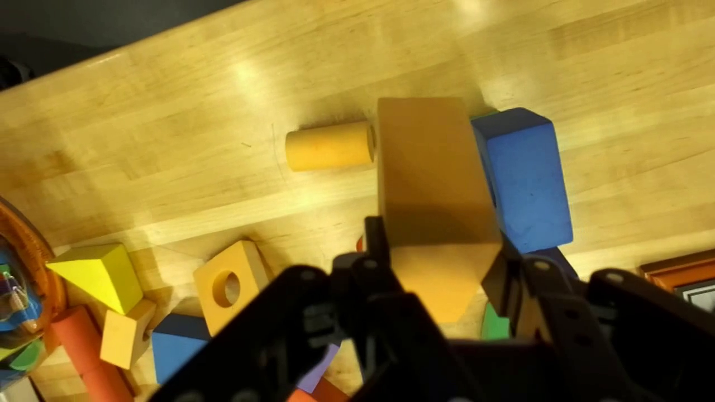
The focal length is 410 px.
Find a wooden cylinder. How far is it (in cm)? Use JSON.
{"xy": [329, 146], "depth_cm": 35.8}
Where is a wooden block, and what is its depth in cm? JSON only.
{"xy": [433, 168], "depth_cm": 14.6}
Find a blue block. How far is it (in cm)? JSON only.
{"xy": [530, 184], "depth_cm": 23.2}
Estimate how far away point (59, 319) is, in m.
0.478
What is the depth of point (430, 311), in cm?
17.0
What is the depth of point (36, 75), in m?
1.503
